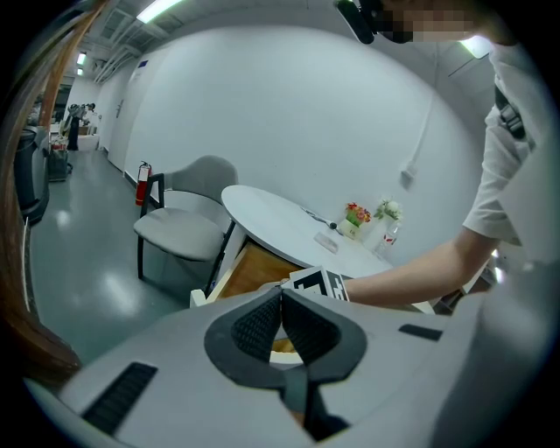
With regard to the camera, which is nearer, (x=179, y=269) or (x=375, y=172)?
(x=375, y=172)

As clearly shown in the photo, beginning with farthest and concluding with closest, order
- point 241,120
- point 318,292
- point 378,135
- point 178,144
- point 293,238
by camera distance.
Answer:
1. point 178,144
2. point 241,120
3. point 378,135
4. point 293,238
5. point 318,292

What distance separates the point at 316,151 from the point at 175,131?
1259 millimetres

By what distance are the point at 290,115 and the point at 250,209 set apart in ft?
2.420

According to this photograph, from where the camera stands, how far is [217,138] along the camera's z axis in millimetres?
827

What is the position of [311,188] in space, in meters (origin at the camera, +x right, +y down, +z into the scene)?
(0.204, -0.216, 0.794)

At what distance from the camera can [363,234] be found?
30.01 inches

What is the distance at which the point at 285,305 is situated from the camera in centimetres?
9.6

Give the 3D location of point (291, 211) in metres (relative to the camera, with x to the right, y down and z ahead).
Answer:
(0.057, -0.053, 0.589)

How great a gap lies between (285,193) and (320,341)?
818mm

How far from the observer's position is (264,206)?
45.4 centimetres

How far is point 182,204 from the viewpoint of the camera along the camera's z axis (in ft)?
3.452

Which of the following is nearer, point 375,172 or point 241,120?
point 375,172

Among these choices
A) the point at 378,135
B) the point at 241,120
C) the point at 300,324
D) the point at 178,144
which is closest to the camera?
the point at 300,324

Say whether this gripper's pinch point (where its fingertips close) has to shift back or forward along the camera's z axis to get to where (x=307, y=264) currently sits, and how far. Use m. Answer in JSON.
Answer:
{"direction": "forward", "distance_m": 0.151}

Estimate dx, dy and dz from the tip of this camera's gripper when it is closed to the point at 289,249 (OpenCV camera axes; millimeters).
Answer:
(13, 3, 163)

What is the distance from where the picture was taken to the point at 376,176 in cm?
68.7

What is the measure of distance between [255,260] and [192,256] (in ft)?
0.939

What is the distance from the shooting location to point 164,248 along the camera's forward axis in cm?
44.4

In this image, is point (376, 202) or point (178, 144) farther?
point (178, 144)

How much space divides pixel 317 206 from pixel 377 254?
1.532 ft

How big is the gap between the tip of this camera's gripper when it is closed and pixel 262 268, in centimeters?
37.9

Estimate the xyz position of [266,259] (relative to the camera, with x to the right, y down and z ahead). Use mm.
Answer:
(-44, 127, 450)

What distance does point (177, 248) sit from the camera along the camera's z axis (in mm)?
472

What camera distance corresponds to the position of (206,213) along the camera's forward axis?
1.007m

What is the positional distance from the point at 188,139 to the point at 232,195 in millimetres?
1000

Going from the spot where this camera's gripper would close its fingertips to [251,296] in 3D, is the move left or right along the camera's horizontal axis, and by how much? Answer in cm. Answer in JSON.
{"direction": "left", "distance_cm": 2.8}
